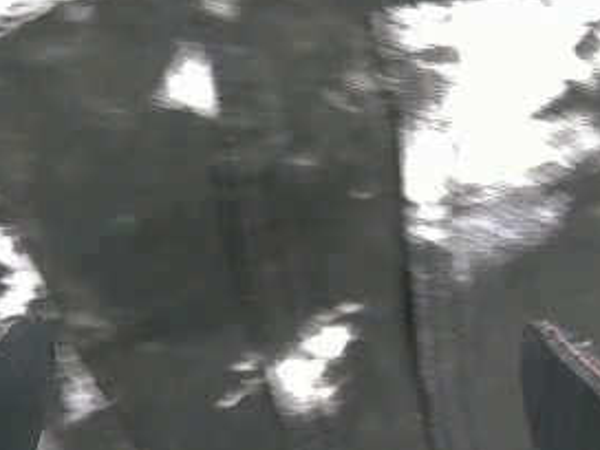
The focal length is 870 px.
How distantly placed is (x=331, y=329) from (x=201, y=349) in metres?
0.036

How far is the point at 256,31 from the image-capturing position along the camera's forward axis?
0.215 meters

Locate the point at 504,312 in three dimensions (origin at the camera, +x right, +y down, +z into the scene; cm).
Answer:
(5.8, 2.5, 24.3)

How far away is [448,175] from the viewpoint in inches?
9.01

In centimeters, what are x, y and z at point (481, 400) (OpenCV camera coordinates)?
(5.3, 5.1, 25.0)

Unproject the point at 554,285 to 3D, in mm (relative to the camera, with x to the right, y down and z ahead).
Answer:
(72, 17, 243)

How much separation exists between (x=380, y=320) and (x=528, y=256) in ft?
0.147

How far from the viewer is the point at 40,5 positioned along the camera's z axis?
0.207m

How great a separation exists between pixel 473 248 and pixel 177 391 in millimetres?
89

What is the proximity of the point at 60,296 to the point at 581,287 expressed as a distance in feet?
0.468

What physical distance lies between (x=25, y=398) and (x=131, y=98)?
0.315ft

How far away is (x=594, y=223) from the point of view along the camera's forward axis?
0.239m

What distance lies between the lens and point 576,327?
0.248 meters

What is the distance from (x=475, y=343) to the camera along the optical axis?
0.805 ft

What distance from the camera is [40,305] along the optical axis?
22.1 cm

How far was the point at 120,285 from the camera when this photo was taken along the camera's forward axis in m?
0.225

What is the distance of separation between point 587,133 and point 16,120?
0.484ft

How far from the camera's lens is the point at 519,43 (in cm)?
22.2
